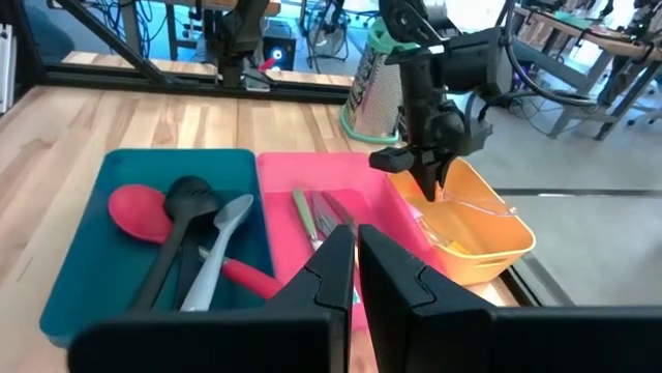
Is the grey long spoon located at (223, 233) less than 20 centimetres away from where the picture was taken? Answer yes or no.
Answer: no
Not the pixel distance, the real one: how far is point (190, 260) from point (113, 290)? No need to be exact.
Answer: 9 centimetres
Check whether the camera can see a red long spoon. Answer yes or no.
Answer: yes
